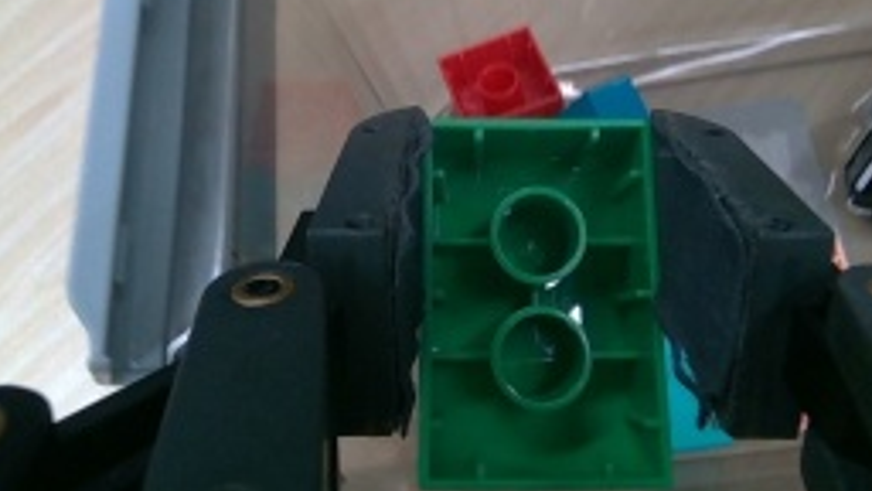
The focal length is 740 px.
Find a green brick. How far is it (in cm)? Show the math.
Position in the image: (539, 363)
Endpoints: (545, 121), (545, 489)
Apparent size = 489 - 121 = 368 px
Physical size ~ 4.7 cm
Distance from the camera = focal length * physical size / apparent size = 740 * 4.7 / 368 = 9.5 cm
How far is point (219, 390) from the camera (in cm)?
5.8
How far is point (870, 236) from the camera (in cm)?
22.2
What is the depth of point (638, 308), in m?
0.095
